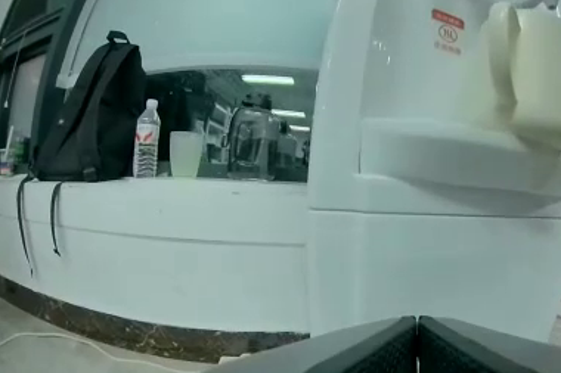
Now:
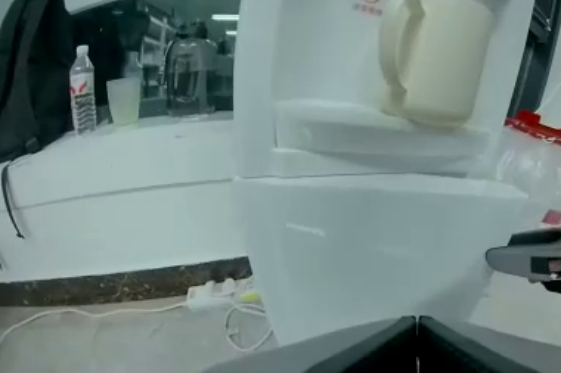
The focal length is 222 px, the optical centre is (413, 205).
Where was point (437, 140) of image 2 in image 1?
[541, 170]
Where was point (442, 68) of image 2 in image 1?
[546, 78]
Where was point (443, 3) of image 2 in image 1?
[536, 20]
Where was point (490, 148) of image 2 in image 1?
out of view
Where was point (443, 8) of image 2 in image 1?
[537, 24]
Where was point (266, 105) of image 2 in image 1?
[353, 121]
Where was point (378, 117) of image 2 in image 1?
[480, 133]
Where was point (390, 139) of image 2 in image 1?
[496, 165]
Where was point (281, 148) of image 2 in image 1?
[365, 173]
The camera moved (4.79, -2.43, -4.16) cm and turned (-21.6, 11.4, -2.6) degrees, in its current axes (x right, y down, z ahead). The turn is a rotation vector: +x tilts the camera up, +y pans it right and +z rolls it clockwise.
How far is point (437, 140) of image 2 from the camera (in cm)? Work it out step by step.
In image 1: (541, 170)
Lens distortion: too large to triangulate
Depth by eye ≈ 19.4 cm
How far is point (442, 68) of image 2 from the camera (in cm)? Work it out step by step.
In image 1: (546, 78)
Lens distortion: too large to triangulate
Depth by eye ≈ 13.7 cm
